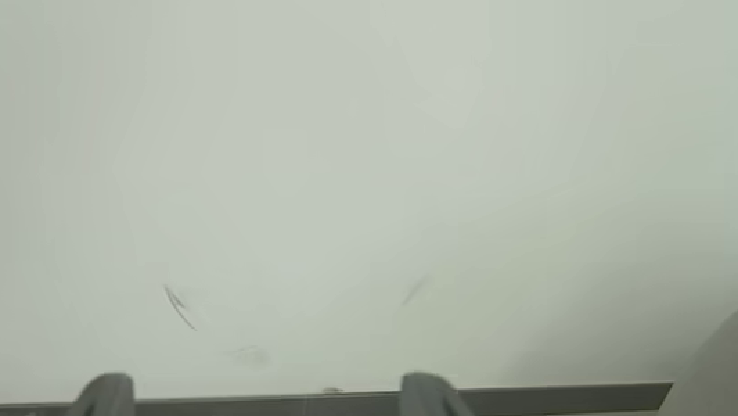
- the camera and the surface at (32, 183) more than 40 centimetres apart? True or false?
- True
- Depth of the surface at (381, 327) from the viewer? Measure in centimetres.
- 77.7 centimetres
- Find the distance between the surface at (187, 228) and the camera. Measure in centimetres.
- 65.4 centimetres
- Where along the depth axis is the surface at (139, 358), counting from the camera? Measure in centimetres.
- 70.0 centimetres
- Which is at a greater distance from the camera, the surface at (407, 286) or the surface at (60, 103)?
- The surface at (407, 286)
